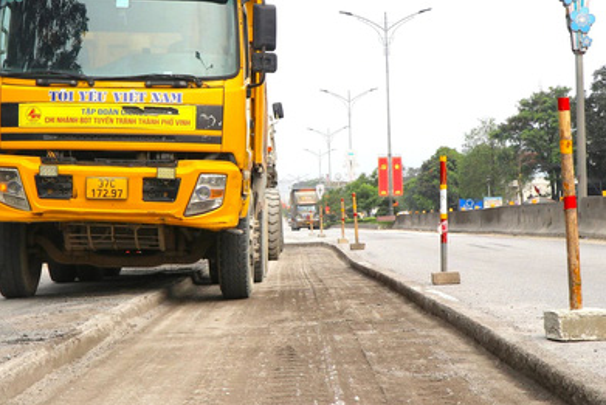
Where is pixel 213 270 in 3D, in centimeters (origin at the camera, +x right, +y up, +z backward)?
(-105, -79, -1101)

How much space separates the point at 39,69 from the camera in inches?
359

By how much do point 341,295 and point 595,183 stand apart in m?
75.4

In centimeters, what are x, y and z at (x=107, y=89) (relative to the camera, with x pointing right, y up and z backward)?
(-185, 107, -898)

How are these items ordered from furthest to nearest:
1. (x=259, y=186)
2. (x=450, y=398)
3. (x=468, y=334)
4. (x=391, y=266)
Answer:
(x=391, y=266) → (x=259, y=186) → (x=468, y=334) → (x=450, y=398)

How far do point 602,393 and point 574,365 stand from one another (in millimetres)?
762

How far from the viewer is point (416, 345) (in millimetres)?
6710

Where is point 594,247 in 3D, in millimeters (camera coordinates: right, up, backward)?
(5793, -914, -19428)

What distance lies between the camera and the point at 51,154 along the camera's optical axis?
8.97m

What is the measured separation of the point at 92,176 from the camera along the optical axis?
8892 millimetres

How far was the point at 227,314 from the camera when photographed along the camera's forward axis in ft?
30.0

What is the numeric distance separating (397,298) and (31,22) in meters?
4.73

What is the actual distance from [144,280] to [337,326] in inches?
223

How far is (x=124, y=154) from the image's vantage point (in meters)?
9.10

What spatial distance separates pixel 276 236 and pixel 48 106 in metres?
9.38

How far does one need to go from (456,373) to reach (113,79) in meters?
4.90

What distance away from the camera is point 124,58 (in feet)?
30.2

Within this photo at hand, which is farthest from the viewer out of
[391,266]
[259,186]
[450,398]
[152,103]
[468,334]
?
[391,266]

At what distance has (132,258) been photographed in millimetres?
10305

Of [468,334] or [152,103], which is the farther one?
[152,103]

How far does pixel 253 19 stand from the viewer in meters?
9.73

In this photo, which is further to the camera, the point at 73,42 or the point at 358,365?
the point at 73,42
